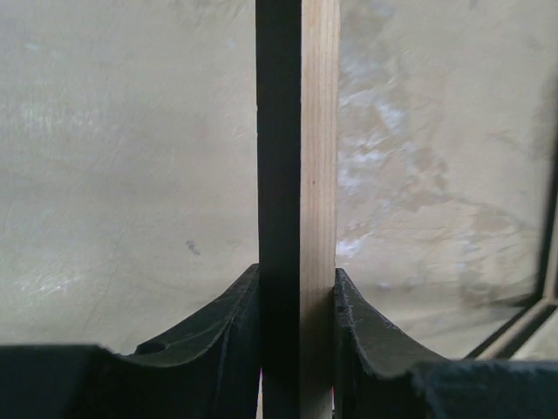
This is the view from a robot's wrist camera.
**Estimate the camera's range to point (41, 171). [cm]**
22.7 cm

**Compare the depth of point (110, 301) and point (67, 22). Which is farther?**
Point (110, 301)

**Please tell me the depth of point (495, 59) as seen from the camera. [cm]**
28.0 cm

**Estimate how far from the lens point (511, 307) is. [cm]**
33.4 cm

